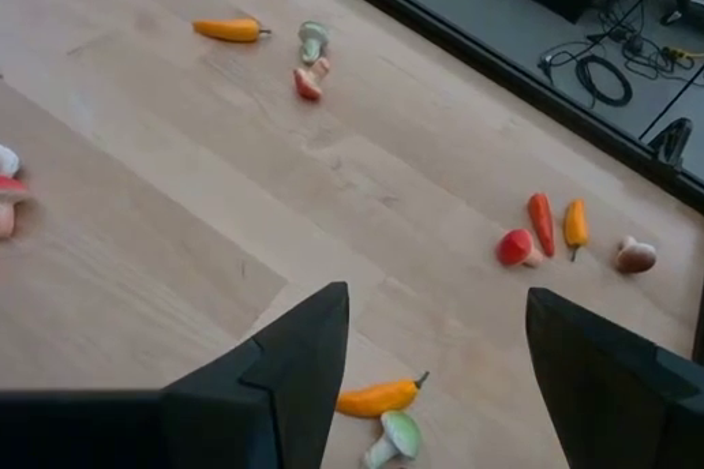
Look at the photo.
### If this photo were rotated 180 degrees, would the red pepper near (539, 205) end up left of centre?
Yes

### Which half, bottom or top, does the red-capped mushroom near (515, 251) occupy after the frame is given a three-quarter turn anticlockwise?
Bottom

